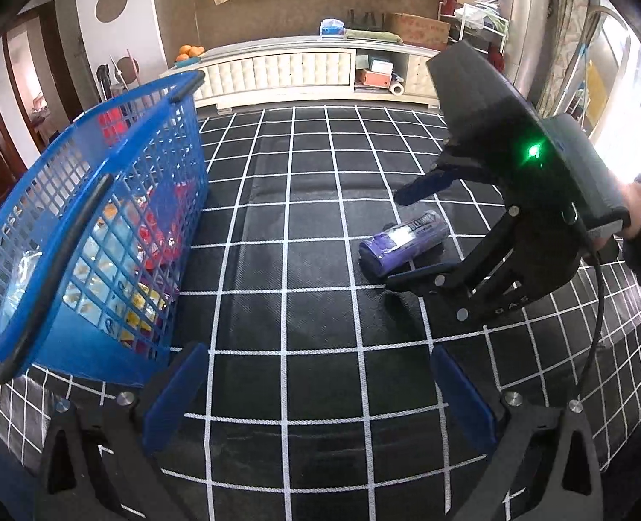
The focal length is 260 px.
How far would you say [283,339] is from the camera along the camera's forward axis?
0.186m

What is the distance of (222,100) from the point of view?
1.270 m

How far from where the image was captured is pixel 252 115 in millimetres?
395

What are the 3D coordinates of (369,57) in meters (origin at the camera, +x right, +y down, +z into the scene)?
(0.285, -1.165, 1.153)

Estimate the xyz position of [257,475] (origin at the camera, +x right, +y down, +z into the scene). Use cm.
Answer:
(-4.1, 14.0, 12.5)

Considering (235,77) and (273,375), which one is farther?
(235,77)

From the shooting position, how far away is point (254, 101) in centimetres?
131.2

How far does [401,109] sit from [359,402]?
0.472 m

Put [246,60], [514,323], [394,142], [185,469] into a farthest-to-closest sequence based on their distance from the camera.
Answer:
[246,60]
[394,142]
[514,323]
[185,469]

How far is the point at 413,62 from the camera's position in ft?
3.721

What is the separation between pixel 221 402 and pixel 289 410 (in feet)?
0.159

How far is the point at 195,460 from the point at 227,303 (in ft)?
0.426

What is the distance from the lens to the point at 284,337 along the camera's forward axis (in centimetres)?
18.7

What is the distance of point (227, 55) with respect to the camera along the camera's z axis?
104.5 centimetres

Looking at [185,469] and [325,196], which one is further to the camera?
[325,196]

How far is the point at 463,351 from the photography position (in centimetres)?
17.9

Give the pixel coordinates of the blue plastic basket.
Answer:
[100,218]

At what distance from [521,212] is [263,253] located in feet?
0.677
